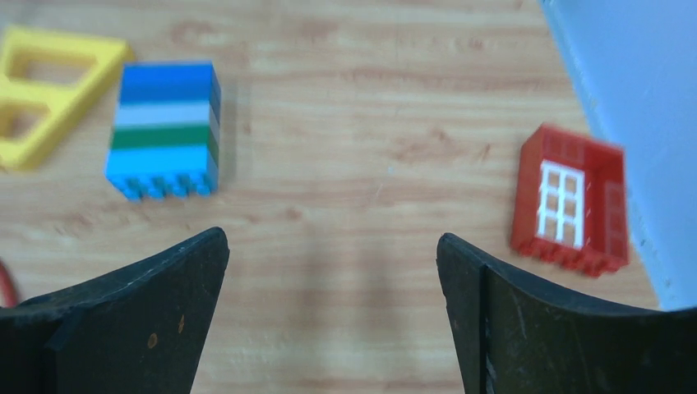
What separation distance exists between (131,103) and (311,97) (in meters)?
0.136

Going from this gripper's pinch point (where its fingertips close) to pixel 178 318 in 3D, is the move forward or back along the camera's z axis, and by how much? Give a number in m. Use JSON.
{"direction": "back", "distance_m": 0.044}

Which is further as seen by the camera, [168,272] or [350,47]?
[350,47]

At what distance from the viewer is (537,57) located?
13.72 inches

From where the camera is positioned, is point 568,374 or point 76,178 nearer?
point 568,374

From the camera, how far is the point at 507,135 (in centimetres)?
30.2

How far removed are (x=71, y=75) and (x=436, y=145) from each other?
1.007 feet

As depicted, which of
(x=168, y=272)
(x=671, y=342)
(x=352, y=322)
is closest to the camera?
(x=671, y=342)

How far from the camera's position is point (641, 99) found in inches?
12.91

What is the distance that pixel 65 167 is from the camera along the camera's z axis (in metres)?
0.255

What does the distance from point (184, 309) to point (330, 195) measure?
16.4 centimetres

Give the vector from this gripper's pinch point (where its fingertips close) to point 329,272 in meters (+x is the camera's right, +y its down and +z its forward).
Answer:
(-0.005, 0.035, 0.089)

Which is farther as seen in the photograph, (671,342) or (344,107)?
(344,107)

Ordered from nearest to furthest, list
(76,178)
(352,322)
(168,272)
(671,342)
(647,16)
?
(671,342), (168,272), (352,322), (76,178), (647,16)

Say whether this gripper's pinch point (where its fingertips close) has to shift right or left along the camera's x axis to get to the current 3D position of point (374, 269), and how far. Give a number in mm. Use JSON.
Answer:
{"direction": "right", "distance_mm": 26}

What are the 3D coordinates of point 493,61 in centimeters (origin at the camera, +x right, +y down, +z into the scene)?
(14.4, -12.9, 34.0)

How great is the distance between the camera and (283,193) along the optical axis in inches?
10.29

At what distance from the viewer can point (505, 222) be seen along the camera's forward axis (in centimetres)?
26.6

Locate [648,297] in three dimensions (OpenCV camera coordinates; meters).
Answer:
(0.218, 0.074, 0.250)

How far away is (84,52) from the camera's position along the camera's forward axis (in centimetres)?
28.3

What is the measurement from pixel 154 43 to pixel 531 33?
1.214 ft

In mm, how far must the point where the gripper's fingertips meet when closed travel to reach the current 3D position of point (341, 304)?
97

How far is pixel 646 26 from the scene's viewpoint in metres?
0.325

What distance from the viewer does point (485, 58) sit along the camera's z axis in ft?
1.121

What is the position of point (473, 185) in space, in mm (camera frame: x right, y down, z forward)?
(102, -8, 278)

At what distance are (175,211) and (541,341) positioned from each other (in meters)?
0.240

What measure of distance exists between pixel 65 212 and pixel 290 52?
218 mm
